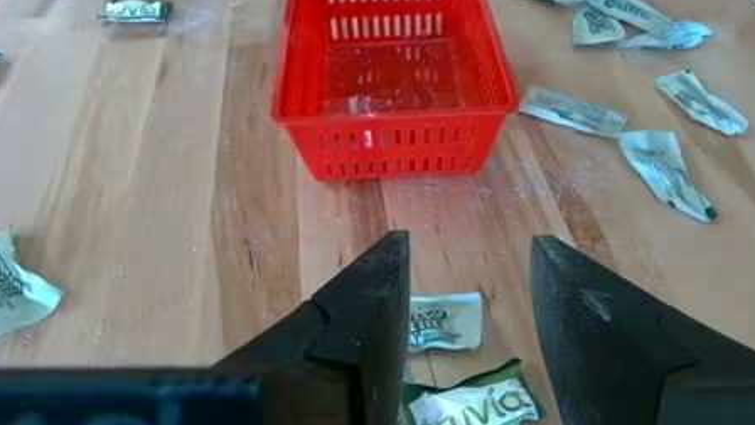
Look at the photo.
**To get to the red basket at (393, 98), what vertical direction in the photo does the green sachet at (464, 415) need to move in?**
up

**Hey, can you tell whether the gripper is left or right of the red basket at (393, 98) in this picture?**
right

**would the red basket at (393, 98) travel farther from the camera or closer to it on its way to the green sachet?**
closer

